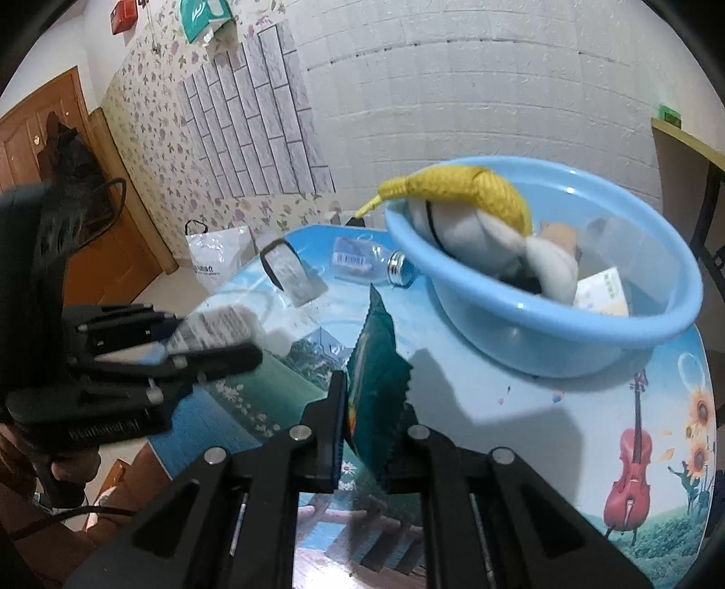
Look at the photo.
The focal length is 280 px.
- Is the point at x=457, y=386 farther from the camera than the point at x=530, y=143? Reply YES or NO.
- NO
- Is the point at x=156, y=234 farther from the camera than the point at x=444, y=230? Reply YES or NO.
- YES
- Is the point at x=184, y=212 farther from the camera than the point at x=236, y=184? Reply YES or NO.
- YES
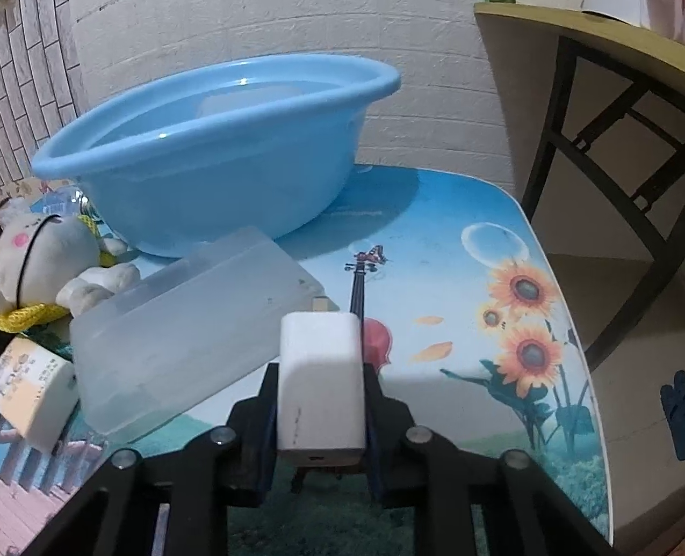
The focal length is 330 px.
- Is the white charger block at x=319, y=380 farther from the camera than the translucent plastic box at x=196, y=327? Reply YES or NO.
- NO
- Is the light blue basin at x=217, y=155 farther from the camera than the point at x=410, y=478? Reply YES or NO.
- YES
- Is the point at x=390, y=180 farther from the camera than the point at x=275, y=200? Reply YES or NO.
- YES
